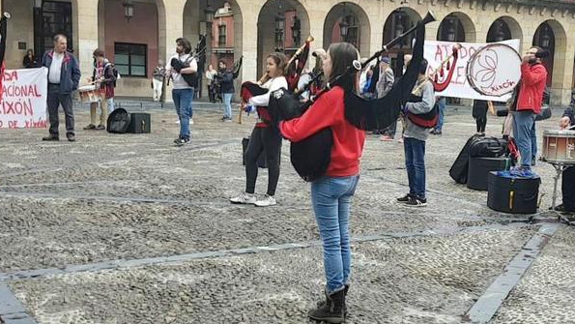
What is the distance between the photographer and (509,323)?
163 inches

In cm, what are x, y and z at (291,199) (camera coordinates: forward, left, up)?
(786, -5, -44)

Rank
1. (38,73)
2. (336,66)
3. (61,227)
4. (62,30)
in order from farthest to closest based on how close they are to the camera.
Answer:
(62,30), (38,73), (61,227), (336,66)

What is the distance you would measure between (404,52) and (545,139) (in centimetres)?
2649

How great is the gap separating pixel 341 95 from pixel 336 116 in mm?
129

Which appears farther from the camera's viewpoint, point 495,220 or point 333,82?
point 495,220

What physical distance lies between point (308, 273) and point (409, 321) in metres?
1.10

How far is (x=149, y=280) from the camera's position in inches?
190

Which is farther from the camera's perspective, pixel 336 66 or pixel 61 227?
pixel 61 227

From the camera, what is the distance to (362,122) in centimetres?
395

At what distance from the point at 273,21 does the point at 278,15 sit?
231 inches

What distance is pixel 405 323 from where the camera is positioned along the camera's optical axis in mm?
4162

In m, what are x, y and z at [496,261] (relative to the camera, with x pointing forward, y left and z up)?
(5.51, -1.74, -0.83)

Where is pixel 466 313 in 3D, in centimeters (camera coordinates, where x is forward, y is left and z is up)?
(432, -117, -99)

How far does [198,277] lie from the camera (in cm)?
494

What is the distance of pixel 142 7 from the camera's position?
29446mm

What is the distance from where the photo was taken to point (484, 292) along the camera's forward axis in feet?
15.5

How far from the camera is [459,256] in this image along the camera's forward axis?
5632mm

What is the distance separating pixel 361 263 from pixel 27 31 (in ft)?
82.6

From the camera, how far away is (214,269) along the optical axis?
5129 millimetres

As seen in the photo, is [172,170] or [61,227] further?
[172,170]

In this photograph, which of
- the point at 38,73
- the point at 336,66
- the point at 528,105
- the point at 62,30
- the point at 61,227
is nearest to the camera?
the point at 336,66

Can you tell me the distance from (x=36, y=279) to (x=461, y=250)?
3425mm
